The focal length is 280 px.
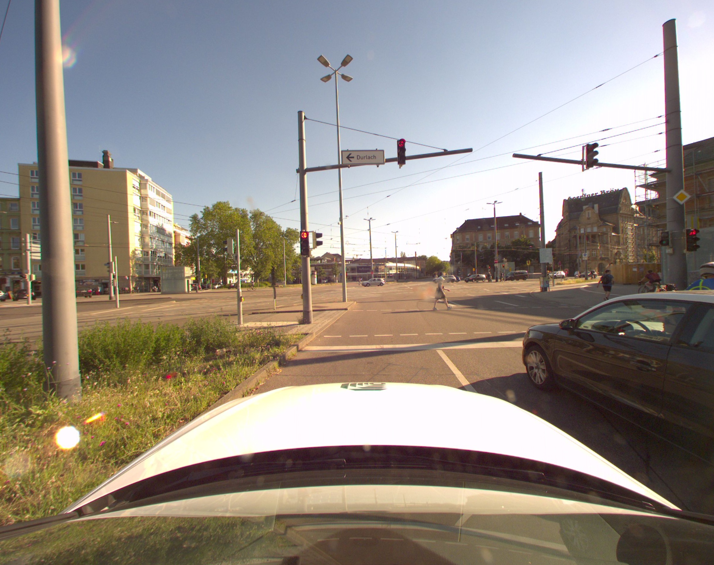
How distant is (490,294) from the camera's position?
22.0 meters

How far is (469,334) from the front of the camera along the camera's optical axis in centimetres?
738

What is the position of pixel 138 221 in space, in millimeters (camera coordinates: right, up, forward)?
(-43671, 12057, 55288)

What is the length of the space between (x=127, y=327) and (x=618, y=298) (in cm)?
698

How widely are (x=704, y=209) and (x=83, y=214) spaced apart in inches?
3330

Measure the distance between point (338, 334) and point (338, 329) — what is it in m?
0.70

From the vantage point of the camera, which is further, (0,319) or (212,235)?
(212,235)

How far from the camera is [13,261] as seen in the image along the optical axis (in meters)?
47.9

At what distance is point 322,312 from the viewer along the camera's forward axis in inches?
494

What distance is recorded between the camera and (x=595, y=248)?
7635 centimetres

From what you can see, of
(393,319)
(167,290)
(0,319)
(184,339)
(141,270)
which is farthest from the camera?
(141,270)

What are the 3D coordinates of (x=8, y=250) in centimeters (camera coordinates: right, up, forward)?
(-5919, 544, 4740)

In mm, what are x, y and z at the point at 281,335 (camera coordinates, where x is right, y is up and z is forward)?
(-1684, -1177, 6224)

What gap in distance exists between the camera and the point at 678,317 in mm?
2170

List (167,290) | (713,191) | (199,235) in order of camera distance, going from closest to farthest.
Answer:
1. (713,191)
2. (167,290)
3. (199,235)

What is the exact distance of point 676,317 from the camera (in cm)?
214

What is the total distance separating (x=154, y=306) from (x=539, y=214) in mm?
32309

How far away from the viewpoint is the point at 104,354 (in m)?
4.67

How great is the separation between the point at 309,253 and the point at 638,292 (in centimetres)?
829

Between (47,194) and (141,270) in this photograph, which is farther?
(141,270)

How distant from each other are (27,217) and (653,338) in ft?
249

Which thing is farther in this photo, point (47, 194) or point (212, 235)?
point (212, 235)

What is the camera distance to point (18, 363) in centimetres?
381
